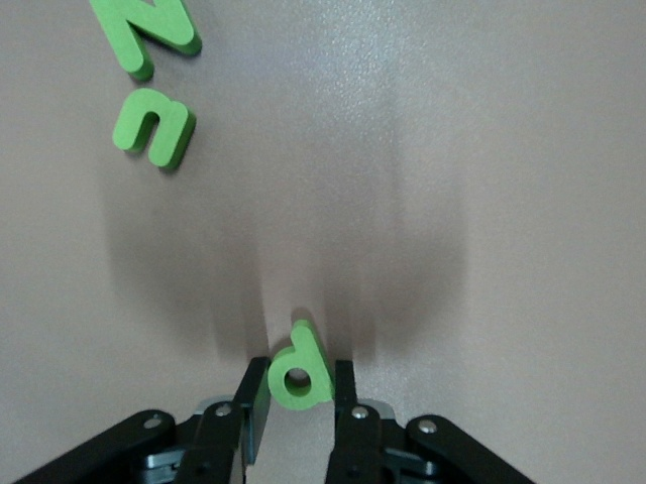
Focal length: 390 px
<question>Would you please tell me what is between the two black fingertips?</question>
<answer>A green letter</answer>
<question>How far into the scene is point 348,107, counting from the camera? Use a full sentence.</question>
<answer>Along the camera's viewing axis, point 348,107 is 5.7 inches out.</answer>
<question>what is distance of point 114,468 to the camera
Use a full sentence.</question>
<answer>The image puts point 114,468 at a depth of 3.7 inches.</answer>
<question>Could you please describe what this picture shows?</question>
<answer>A black robotic gripper has its fingers on either side of a green letter on a plain greyish surface, with two more green letters near the upper left.</answer>
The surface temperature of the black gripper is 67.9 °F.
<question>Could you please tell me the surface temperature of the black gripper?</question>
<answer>The surface temperature of the black gripper is 67.9 °F.</answer>
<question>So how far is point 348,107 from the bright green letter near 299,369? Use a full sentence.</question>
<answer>distance from point 348,107 to the bright green letter near 299,369 is roughly 4.1 inches</answer>
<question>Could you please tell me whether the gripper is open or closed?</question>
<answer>The gripper is partly open, with its fingers on either side of a green letter.</answer>
